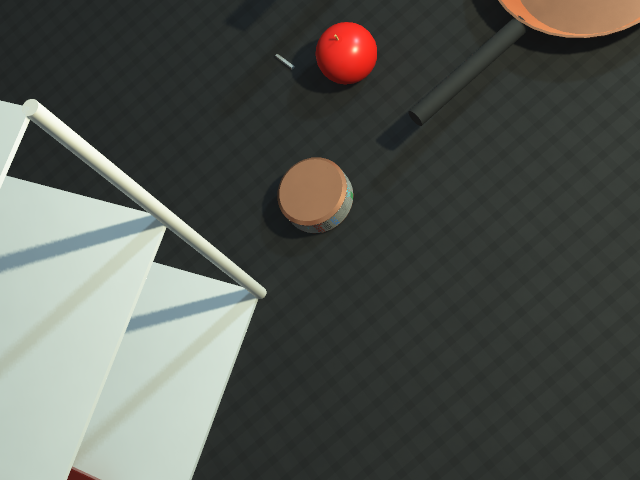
Q: At what distance from the camera does the can at pixel <315, 195> appear?
A: 134 cm
Q: Relative to the camera, is point <75, 476> nearer than point <28, 167>?
A: yes
Q: From the camera, how far is point <91, 439>?
A: 136 cm
